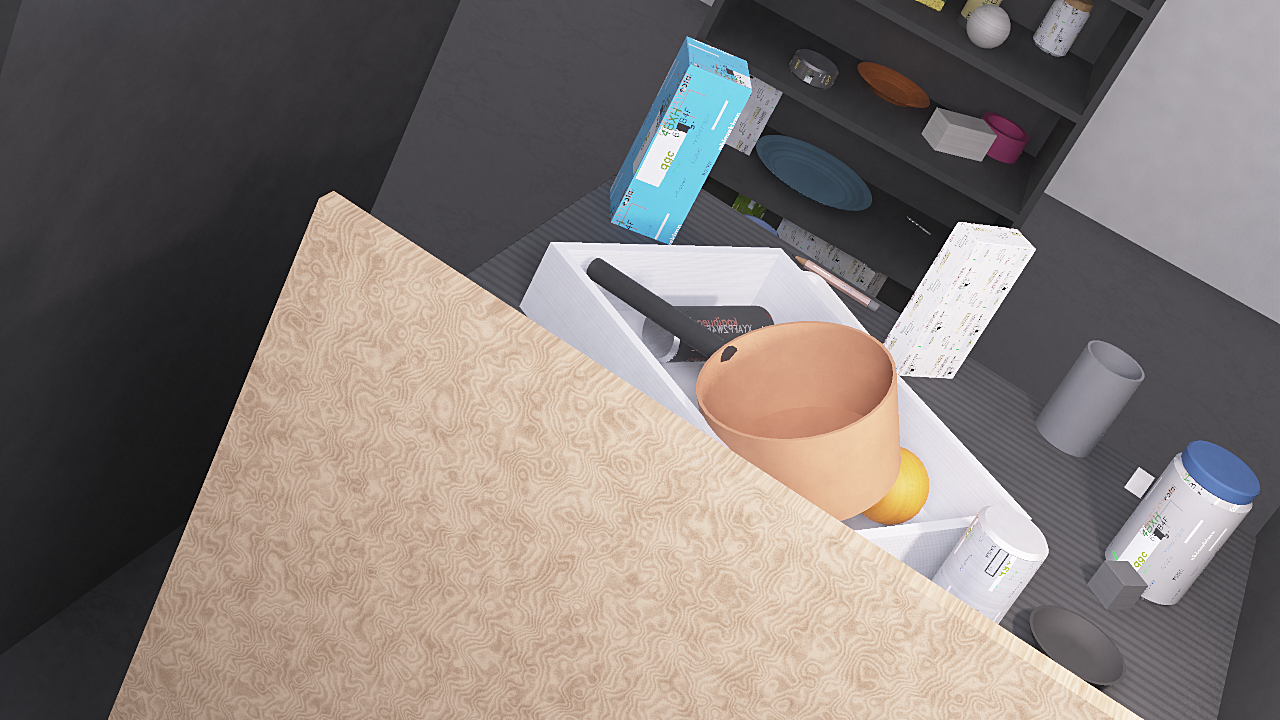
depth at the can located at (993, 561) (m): 1.5
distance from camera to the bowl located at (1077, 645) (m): 1.7
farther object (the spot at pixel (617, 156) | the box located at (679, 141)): spot at pixel (617, 156)
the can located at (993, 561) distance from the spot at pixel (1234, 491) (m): 0.3
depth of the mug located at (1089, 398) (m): 1.9
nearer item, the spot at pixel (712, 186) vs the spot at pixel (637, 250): spot at pixel (637, 250)
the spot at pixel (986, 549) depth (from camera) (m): 1.5
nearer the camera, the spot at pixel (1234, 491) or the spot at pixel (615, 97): spot at pixel (1234, 491)
